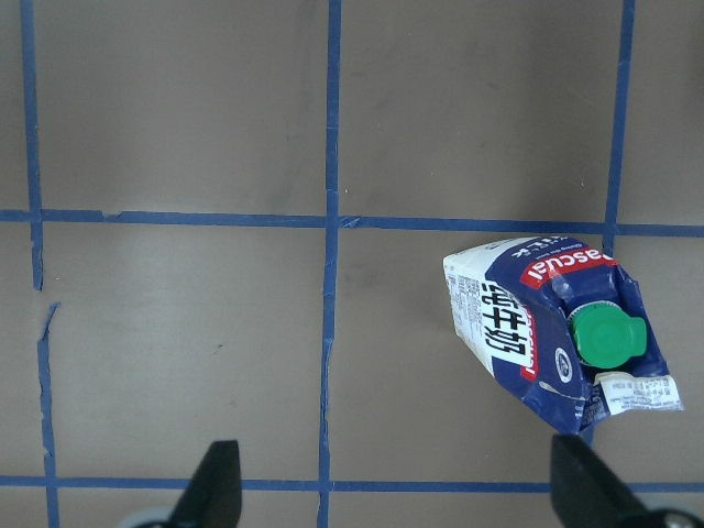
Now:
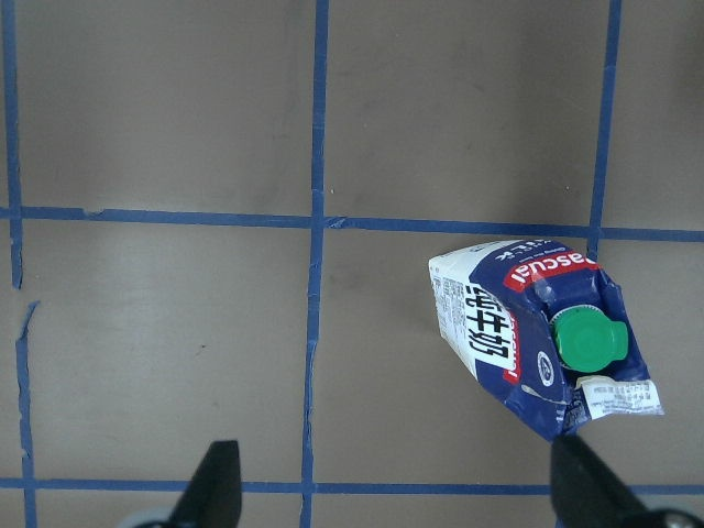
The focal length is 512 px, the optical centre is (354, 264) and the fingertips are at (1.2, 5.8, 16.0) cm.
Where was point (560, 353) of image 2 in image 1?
[578, 350]
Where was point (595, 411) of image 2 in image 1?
[614, 407]
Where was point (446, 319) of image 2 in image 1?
[461, 317]
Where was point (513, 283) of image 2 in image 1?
[529, 280]
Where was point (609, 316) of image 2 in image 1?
[627, 312]
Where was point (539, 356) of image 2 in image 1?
[557, 353]
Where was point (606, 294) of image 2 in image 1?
[624, 290]
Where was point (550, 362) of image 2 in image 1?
[568, 358]
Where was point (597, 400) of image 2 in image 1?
[616, 396]
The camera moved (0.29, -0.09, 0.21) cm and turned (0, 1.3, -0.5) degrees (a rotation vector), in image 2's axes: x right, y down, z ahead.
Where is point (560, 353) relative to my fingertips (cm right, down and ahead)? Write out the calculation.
In image 1: (578, 350)
Lens distortion: small
With the camera's turn undone = (578, 350) rotated by (0, -1.3, 0.5) degrees = (564, 351)
Parallax in x = 564 - 560 = 4 px, too small to triangulate
Depth by eye ≈ 25.2 cm
Right of the camera = (x - centre x) × depth / focal length = (560 - 354) × 25.2 / 512 = 10.1 cm
Down from the camera = (y - centre y) × depth / focal length = (353 - 264) × 25.2 / 512 = 4.4 cm
From the fingertips = (right, down, depth) - fingertips = (10.1, 4.4, 25.2) - (1.2, 5.8, 16.0) = (8.9, -1.4, 9.2) cm
Between the fingers? no
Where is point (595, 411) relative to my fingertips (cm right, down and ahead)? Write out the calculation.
In image 1: (614, 407)
Lens distortion: small
With the camera's turn undone = (614, 407) rotated by (0, -1.3, 0.5) degrees = (598, 408)
Parallax in x = 598 - 595 = 3 px, too small to triangulate
Depth by eye ≈ 24.6 cm
Right of the camera = (x - centre x) × depth / focal length = (595 - 354) × 24.6 / 512 = 11.6 cm
Down from the camera = (y - centre y) × depth / focal length = (411 - 264) × 24.6 / 512 = 7.1 cm
From the fingertips = (right, down, depth) - fingertips = (11.6, 7.1, 24.6) - (1.2, 5.8, 16.0) = (10.4, 1.3, 8.6) cm
Between the fingers? no
